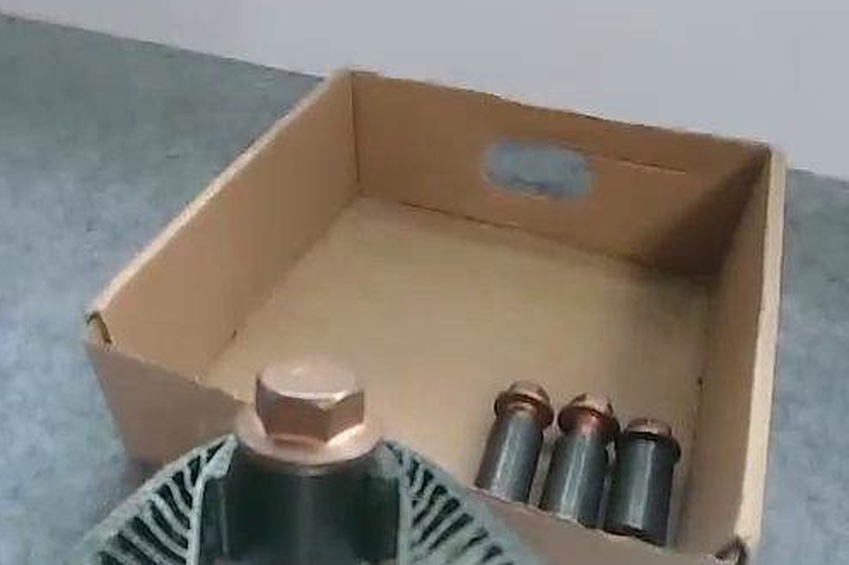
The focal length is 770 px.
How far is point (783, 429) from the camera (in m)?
0.283
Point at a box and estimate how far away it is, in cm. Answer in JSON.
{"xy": [359, 241], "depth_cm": 35.8}
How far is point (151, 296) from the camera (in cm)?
24.2
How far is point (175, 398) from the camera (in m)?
0.227
